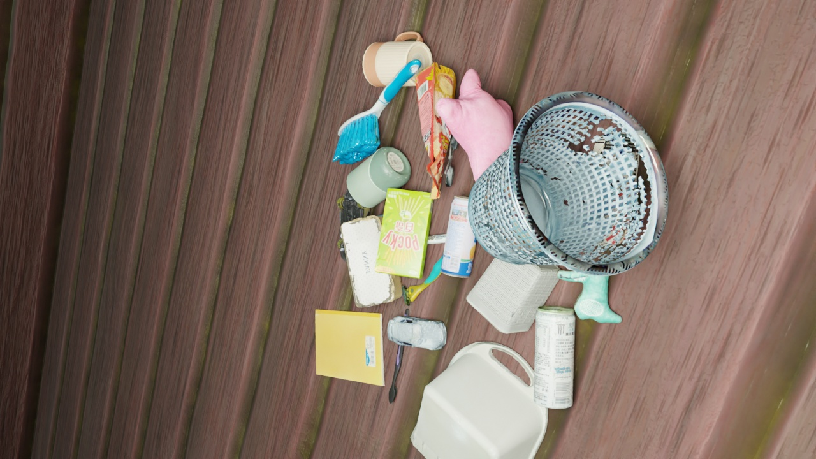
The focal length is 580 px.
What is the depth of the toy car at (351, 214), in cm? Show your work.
Opposite edges: (367, 208), (342, 258)
Physical size ≈ 11.6 cm
Size in pixels = √((367 - 342)² + (258 - 208)²) = 56 px
Distance from the camera = focal length × physical size / size in pixels = 580 × 11.6 / 56 = 120.1 cm
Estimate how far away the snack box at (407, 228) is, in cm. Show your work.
Opposite edges: (411, 190), (398, 276)
Physical size ≈ 15.8 cm
Size in pixels = √((411 - 398)² + (276 - 190)²) = 87 px
Distance from the camera = focal length × physical size / size in pixels = 580 × 15.8 / 87 = 105.3 cm
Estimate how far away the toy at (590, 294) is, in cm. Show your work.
Opposite edges: (558, 271), (621, 321)
Physical size ≈ 11.8 cm
Size in pixels = √((621 - 558)² + (321 - 271)²) = 80 px
Distance from the camera = focal length × physical size / size in pixels = 580 × 11.8 / 80 = 85.5 cm
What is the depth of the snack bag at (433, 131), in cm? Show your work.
Opposite edges: (435, 62), (435, 199)
Physical size ≈ 23.2 cm
Size in pixels = 199 - 62 = 137 px
Distance from the camera = focal length × physical size / size in pixels = 580 × 23.2 / 137 = 98.2 cm
